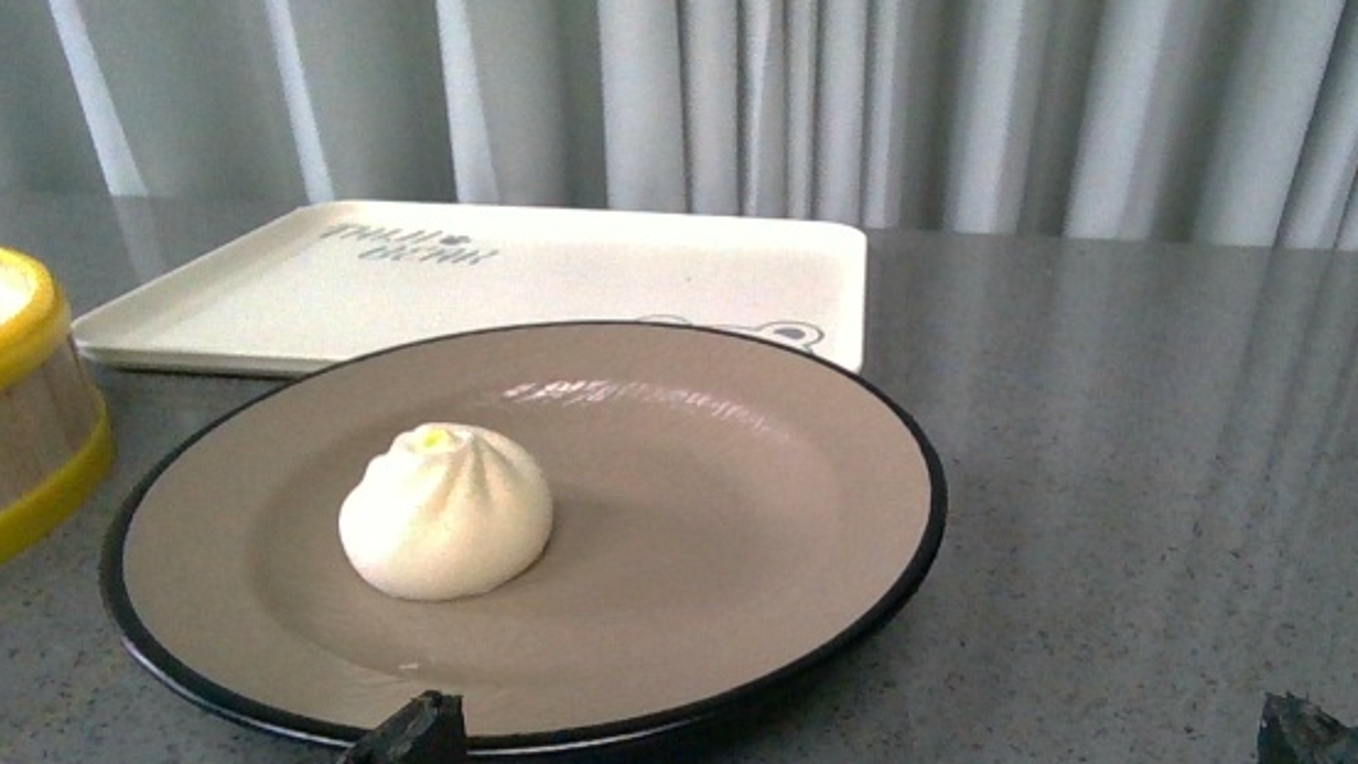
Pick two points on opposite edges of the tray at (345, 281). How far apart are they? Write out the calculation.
Actual size ≈ 39.6 cm
Opposite edges: (133, 290), (862, 283)
Size in the image = √((862 - 133)² + (290 - 283)²) = 729 px
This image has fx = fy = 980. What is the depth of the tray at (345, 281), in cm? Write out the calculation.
Depth = focal length × actual size / size in the image = 980 × 39.6 / 729 = 53.2 cm
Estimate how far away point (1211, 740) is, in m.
0.26
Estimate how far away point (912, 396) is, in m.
0.45
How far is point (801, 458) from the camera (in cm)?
31.3
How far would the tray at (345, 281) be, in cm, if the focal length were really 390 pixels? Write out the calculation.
Depth = focal length × actual size / size in the image = 390 × 39.6 / 729 = 21.2 cm
